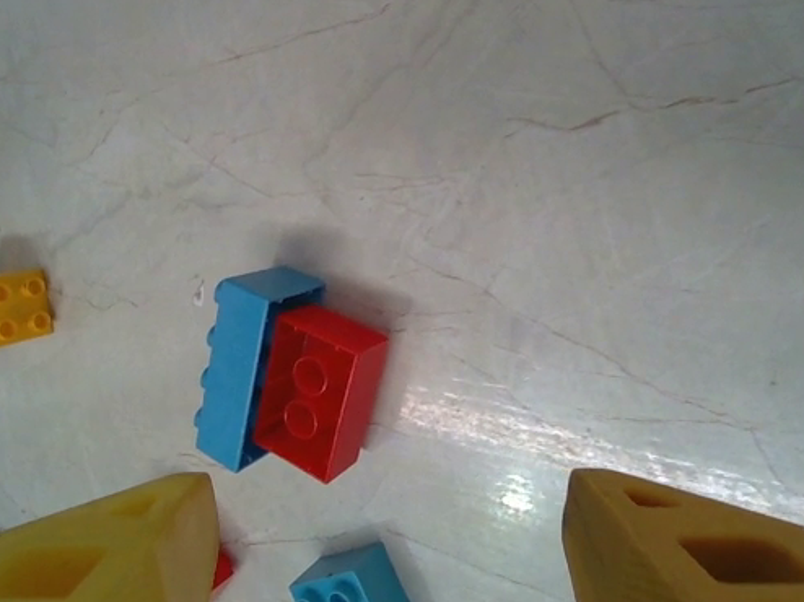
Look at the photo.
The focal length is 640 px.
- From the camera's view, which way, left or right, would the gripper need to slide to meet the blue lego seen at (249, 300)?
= left
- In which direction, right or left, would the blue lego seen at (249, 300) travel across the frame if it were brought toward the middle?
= right
